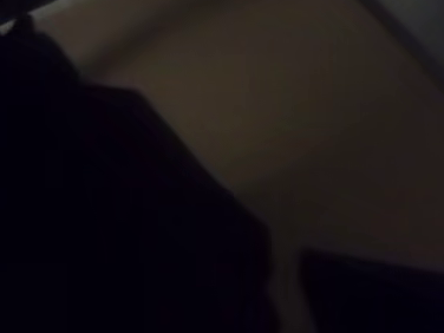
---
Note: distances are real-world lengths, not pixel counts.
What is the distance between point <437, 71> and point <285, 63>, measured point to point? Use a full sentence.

Going straight from point <437, 71> to point <285, 63> covers 0.27 m.

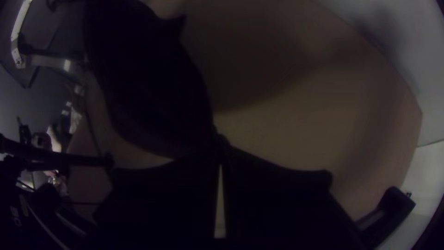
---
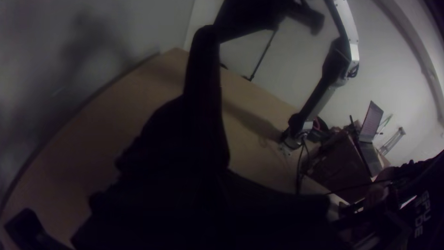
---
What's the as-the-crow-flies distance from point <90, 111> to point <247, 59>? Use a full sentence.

The Euclidean distance from point <90, 111> to point <247, 59> measures 1.34 m.

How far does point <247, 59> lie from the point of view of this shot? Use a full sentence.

From the look of it, point <247, 59> is 1.44 m from the camera.

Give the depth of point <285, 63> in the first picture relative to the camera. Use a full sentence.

The depth at point <285, 63> in the first picture is 0.54 m.

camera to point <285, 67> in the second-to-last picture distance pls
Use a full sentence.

From where the picture was taken, point <285, 67> in the second-to-last picture is about 0.31 m away.

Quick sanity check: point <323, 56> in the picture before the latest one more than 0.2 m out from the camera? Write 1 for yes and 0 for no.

1

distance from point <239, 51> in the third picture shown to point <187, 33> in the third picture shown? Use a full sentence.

The distance separating point <239, 51> in the third picture shown and point <187, 33> in the third picture shown is roughly 0.55 m.

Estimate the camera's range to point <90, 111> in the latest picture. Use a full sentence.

The estimated depth of point <90, 111> in the latest picture from the camera is 0.43 m.

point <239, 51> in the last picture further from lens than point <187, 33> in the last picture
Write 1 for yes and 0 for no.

1

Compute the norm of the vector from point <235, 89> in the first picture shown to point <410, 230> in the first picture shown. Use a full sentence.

Measured in 3D, the distance from point <235, 89> in the first picture shown to point <410, 230> in the first picture shown is 0.28 m.

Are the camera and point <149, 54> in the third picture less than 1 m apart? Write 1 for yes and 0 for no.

1

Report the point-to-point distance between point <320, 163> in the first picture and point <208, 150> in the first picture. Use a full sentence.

The distance from point <320, 163> in the first picture to point <208, 150> in the first picture is 0.13 m.

